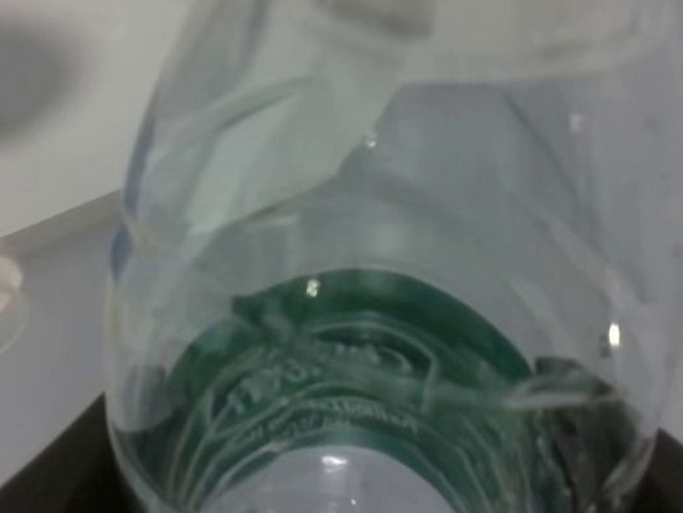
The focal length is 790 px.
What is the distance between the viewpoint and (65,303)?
0.41m

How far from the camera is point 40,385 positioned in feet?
1.29

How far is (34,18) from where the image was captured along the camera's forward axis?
0.25 metres

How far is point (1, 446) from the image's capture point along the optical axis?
1.241ft
